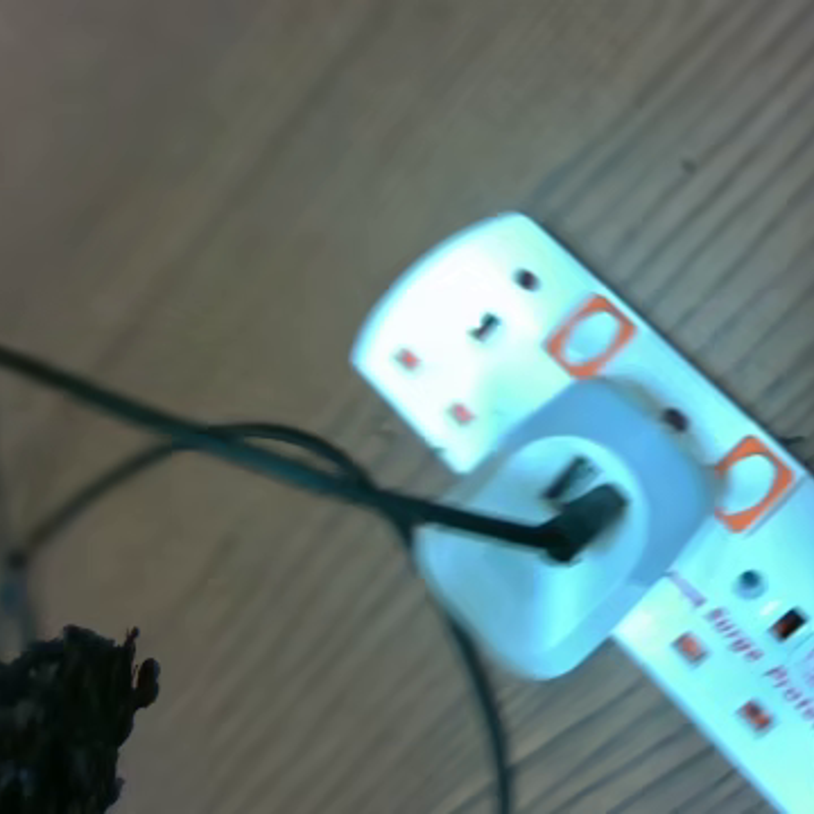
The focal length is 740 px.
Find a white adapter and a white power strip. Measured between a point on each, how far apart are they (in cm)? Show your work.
White adapter: at (539, 607), depth ≈ 16.7 cm
White power strip: at (500, 324), depth ≈ 20.1 cm
Gap in the image plane ≈ 6.8 cm
Depth gap = 20.1 - 16.7 = 3.4 cm
Distance = √(gap in the image plane² + depth gap²) = √(6.8² + 3.4²) = 7.6 cm
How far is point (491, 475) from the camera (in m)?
0.170
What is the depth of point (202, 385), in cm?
26.7
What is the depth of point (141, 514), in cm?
27.8
